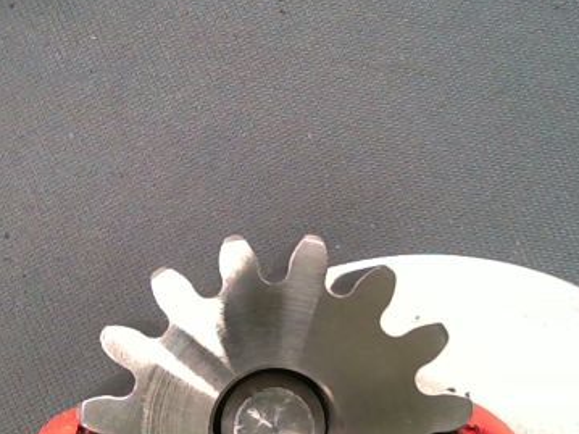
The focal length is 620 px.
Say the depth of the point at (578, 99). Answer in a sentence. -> It's 12.8 cm away.
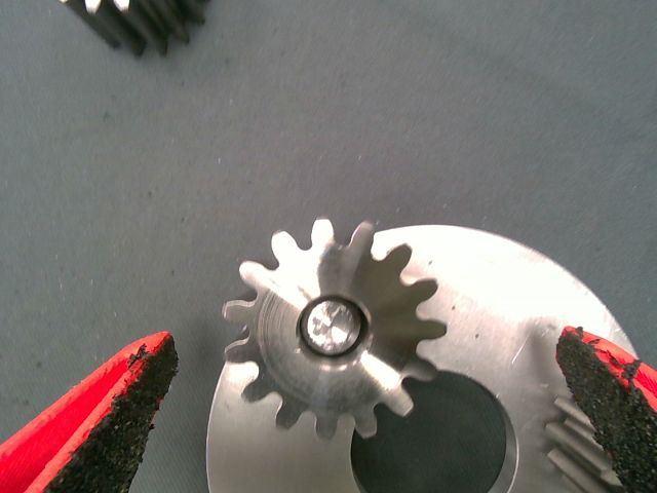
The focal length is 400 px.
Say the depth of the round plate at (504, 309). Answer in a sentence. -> It's 11.8 cm away.
